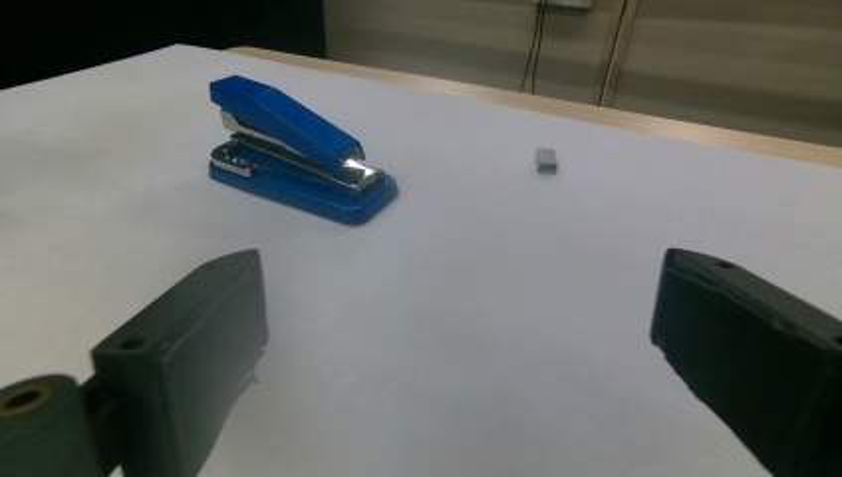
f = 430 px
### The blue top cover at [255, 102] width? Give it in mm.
Around 27 mm across.

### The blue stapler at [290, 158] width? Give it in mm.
Around 58 mm across.

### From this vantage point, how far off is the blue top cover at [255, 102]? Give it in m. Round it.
Roughly 0.26 m from the viewpoint.

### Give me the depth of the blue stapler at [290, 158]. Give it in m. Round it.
0.27 m.

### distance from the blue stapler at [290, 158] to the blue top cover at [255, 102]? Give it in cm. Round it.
It comes to 4 cm.

